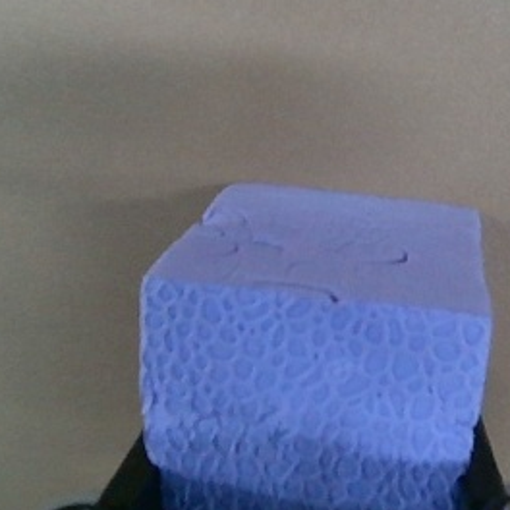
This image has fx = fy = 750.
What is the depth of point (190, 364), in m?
0.13
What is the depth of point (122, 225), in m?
0.18
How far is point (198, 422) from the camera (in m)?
0.13
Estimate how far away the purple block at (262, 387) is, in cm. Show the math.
Actual span ≈ 5.8 cm
Endpoints: (143, 374), (479, 411)
Span in the image = √((479 − 143)² + (411 − 374)²) = 338 px
Depth = focal length × actual span / span in the image = 750 × 5.8 / 338 = 12.9 cm
